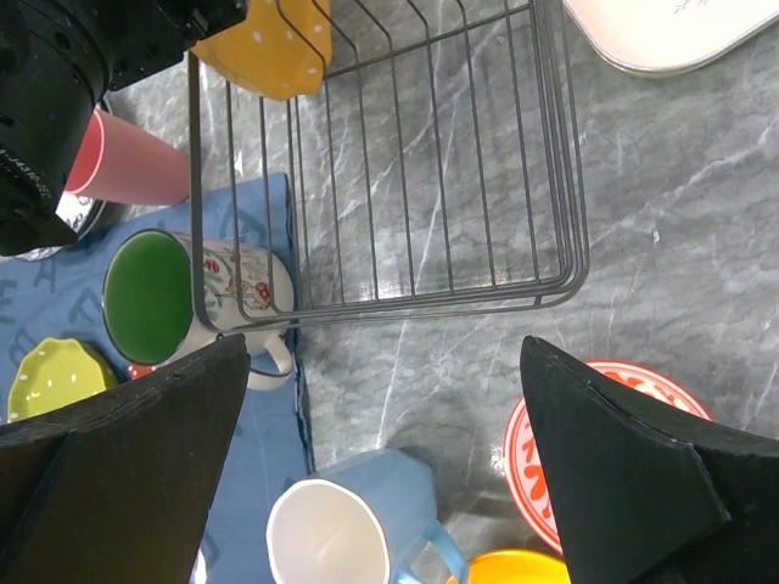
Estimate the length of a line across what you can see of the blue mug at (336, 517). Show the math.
Physical span ≈ 11.1 cm
Endpoints: (269, 517), (437, 517)
Apparent span = 437 - 269 = 168 px
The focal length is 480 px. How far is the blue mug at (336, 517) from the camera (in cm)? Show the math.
Distance = focal length * physical span / apparent span = 480 * 11.1 / 168 = 31.7 cm
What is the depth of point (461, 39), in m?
0.37
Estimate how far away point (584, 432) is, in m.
0.10
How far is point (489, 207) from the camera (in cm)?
35.5
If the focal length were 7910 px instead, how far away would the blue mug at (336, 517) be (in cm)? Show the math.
Distance = focal length * physical span / apparent span = 7910 * 11.1 / 168 = 522.6 cm
